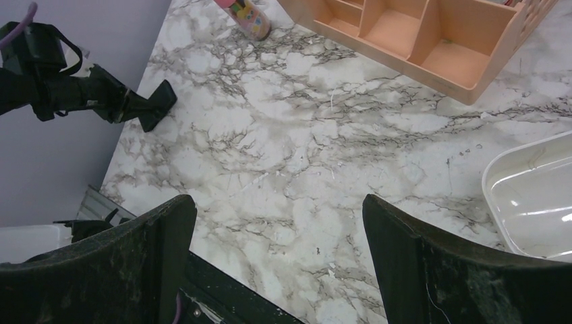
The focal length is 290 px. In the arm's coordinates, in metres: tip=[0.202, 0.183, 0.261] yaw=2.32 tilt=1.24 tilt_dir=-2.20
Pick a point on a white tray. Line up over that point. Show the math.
White tray: at (527, 177)
Spot straight below the gripper: (387, 234)
Gap right in the image ≈ 0.145 m
Gap up in the image ≈ 0.049 m
Image right, in the arm's axes = (cos(yaw), sin(yaw)) = (cos(2.32), sin(2.32)) = (-0.681, 0.732)
Image up, in the arm's axes = (-sin(yaw), cos(yaw)) = (-0.732, -0.681)
Move = gap right × image right + gap up × image up = 0.145 × (-0.681, 0.732) + 0.049 × (-0.732, -0.681) = (-0.135, 0.073) m
Goal = tip + move = (0.202, 0.183) + (-0.135, 0.073) = (0.067, 0.256) m
Distance to move = √((-0.135)² + 0.073²) = 0.153 m
Lined up before moving (within 0.02 m)? 0.153 ≥ 0.02, so no
